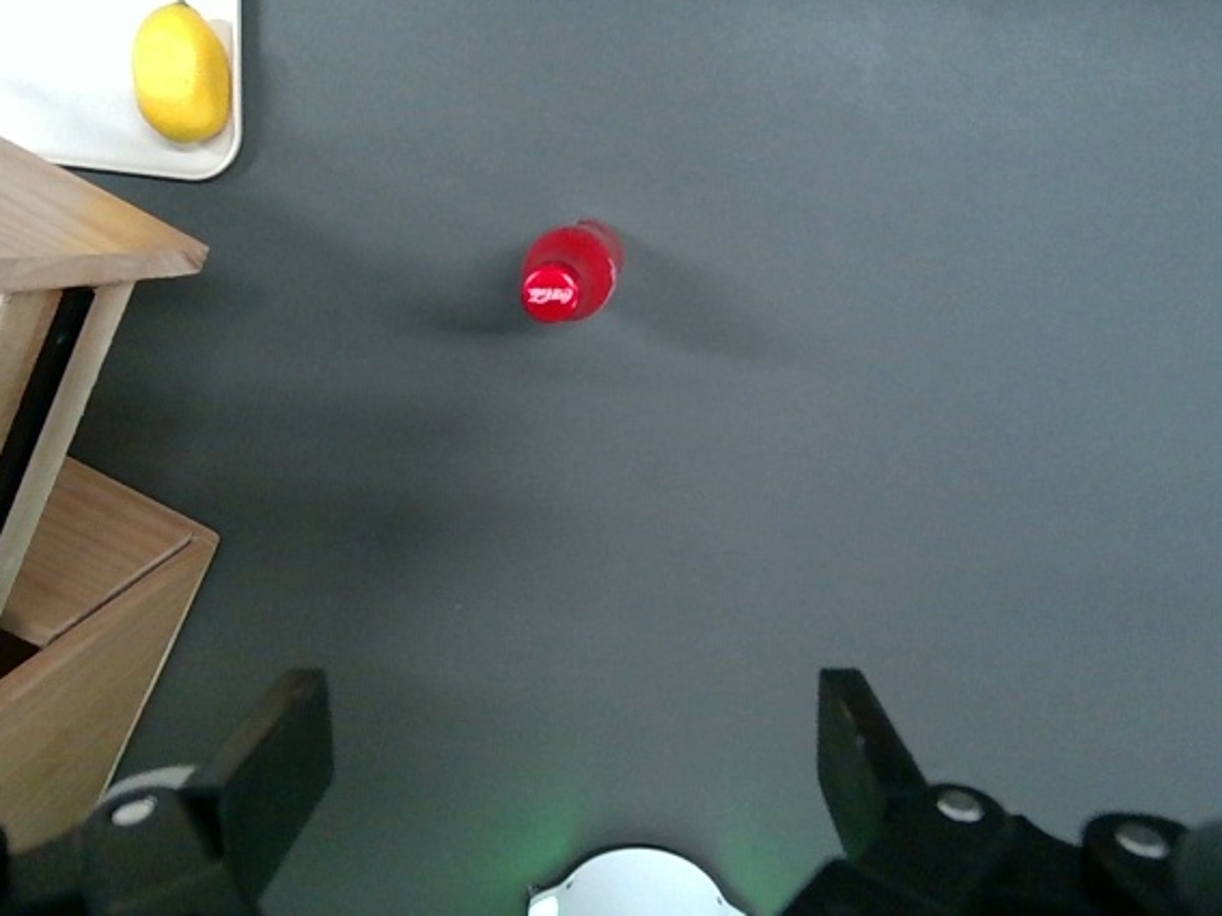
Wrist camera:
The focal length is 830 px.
(1) Please give distance of the lemon at (184,74) from the red bottle at (570,279). Use a full sentence.
Solution: The 3D distance between the lemon at (184,74) and the red bottle at (570,279) comes to 304 mm.
(2) Who's closer to the camera, the red bottle at (570,279) or the lemon at (184,74)? Use a full sentence.
Solution: Of the two, the red bottle at (570,279) and the lemon at (184,74), the one nearest the camera is the red bottle.
(3) Need the lemon at (184,74)'s length. Use a full sentence.
Solution: Judging from the image, the lemon at (184,74) is about 85 mm long.
